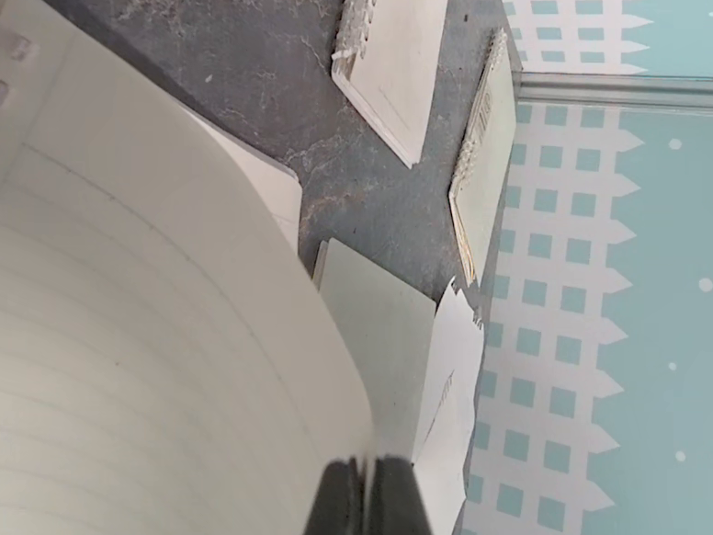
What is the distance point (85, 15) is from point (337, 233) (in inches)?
7.74

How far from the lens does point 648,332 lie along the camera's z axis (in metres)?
0.78

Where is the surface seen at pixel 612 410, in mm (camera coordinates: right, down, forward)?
(312, 155, 790)

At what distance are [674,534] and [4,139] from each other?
80.7 centimetres

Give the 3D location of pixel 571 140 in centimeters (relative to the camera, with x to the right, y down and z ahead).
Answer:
(30.4, -17.2, 85.1)

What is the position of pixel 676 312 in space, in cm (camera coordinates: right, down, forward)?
(39.4, 4.5, 77.6)

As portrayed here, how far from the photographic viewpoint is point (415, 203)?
0.46 metres

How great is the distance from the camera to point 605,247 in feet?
2.68

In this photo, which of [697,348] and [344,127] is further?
[697,348]

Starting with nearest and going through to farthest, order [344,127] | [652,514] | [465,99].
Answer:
[344,127]
[465,99]
[652,514]

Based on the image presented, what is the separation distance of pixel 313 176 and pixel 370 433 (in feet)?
0.53

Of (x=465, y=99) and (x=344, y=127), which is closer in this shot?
(x=344, y=127)

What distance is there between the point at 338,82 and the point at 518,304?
0.60 metres

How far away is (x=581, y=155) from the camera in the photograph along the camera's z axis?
843mm

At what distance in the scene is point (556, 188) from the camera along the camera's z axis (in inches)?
33.49

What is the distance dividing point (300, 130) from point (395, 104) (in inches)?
4.15

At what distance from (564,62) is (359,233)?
1.867 ft

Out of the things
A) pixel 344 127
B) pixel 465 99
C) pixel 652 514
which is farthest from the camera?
pixel 652 514

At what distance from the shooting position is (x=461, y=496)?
0.69 meters

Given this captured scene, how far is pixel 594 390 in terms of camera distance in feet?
2.63

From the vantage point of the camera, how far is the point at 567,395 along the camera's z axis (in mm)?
811

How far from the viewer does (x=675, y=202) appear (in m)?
0.79
